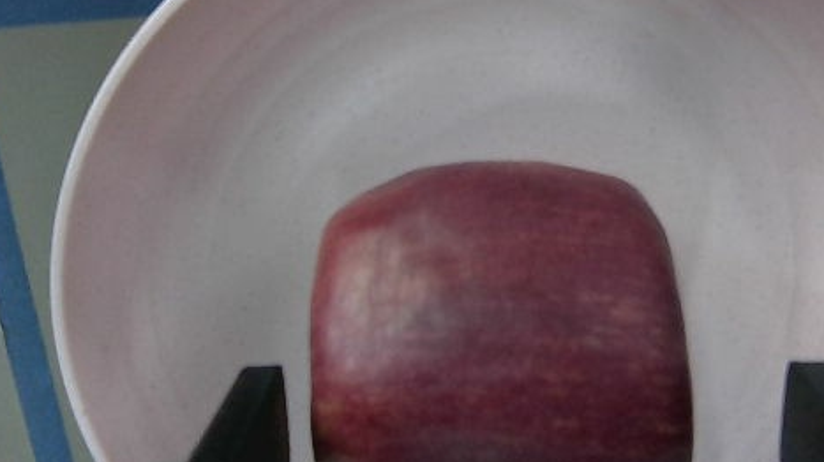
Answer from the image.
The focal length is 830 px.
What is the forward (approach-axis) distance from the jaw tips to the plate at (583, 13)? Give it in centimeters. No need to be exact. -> approx. 4 cm
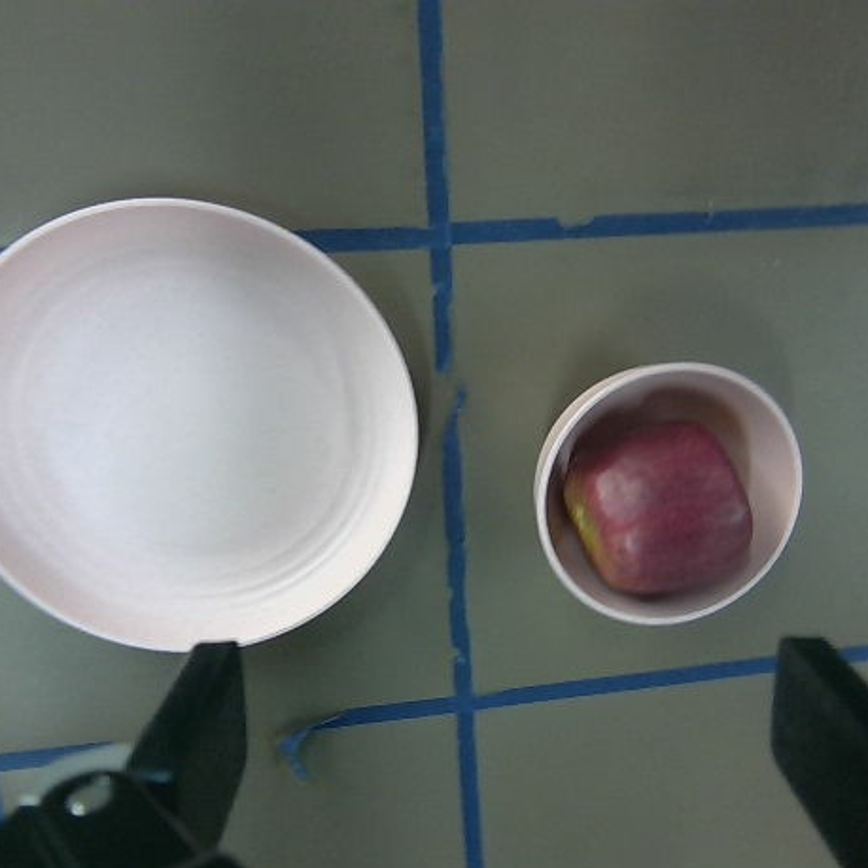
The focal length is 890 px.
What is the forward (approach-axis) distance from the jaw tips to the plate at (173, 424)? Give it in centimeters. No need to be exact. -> approx. 23 cm
